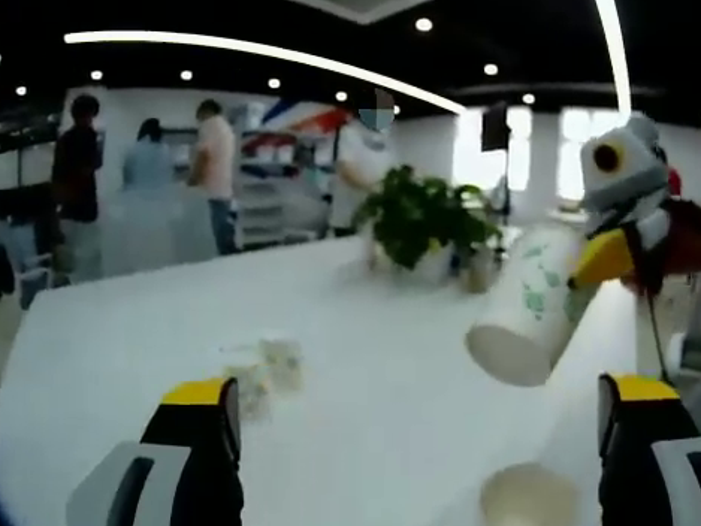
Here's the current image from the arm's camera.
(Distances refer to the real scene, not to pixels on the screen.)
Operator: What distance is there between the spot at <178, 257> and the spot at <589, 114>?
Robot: Around 5.84 m, point to point.
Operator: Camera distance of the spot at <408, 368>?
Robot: 0.49 m from the camera.
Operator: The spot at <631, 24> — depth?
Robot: 1.53 m from the camera.
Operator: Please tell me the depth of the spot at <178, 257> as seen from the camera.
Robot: Close to 1.03 m.
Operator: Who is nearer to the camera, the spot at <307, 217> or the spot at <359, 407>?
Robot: The spot at <359, 407> is in front.
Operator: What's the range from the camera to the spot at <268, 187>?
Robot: Estimated at 2.51 m.
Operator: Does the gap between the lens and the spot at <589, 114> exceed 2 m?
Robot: Yes
